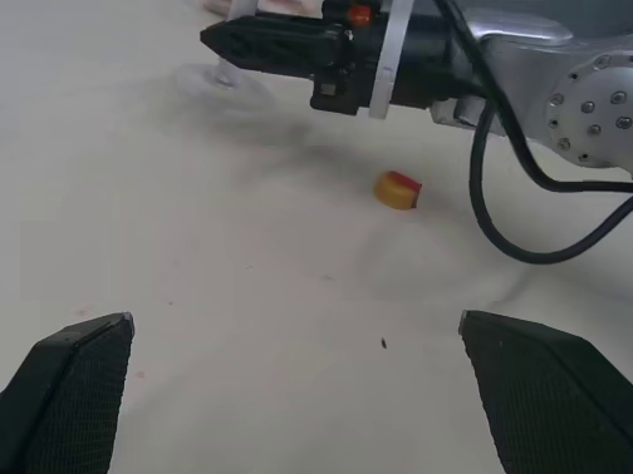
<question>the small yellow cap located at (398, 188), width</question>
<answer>~3.0 cm</answer>
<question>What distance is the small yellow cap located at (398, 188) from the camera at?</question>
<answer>~32.5 cm</answer>
